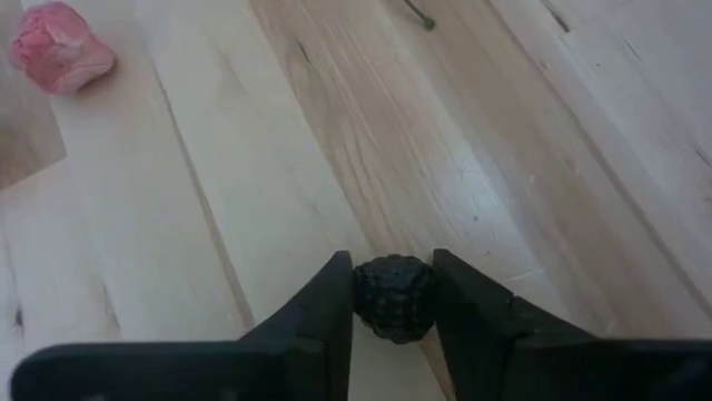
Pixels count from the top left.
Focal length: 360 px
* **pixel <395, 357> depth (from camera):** 109 millimeters.
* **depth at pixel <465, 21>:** 126 millimeters.
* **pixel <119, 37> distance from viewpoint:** 141 millimeters.
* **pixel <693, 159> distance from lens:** 110 millimeters.
